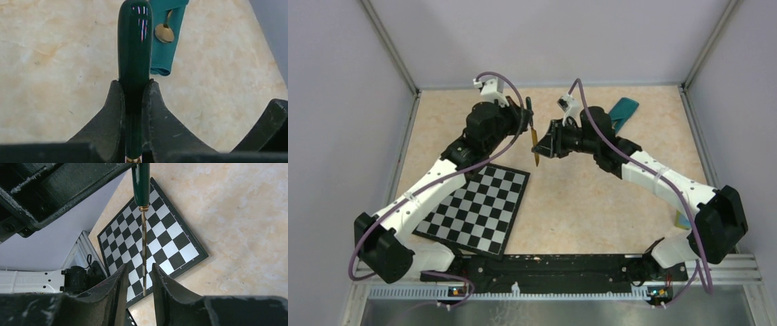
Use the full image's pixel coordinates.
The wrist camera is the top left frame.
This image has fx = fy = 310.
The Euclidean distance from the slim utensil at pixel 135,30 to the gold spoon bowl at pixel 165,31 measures 44.3 cm.
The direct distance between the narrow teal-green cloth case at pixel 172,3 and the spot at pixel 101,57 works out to 19.6 cm.
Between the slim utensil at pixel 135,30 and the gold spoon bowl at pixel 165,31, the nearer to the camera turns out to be the slim utensil.
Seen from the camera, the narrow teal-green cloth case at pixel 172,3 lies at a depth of 59.7 cm.
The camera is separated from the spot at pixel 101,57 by 49.8 cm.
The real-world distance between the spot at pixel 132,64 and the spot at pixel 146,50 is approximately 0.8 cm.
